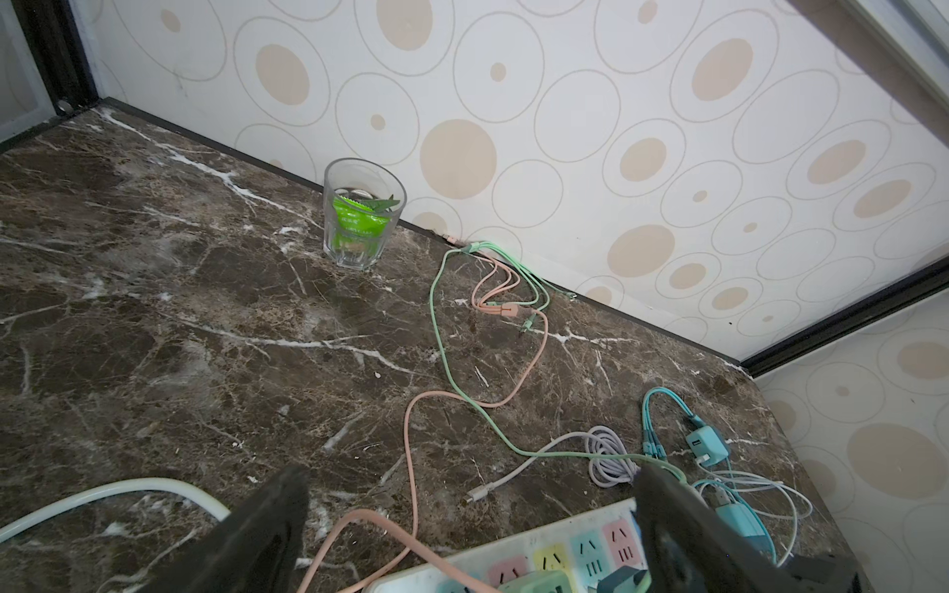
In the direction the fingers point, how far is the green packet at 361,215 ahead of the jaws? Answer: 10.8 inches
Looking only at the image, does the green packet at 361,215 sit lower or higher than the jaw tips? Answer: Higher
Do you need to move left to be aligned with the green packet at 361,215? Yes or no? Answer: Yes
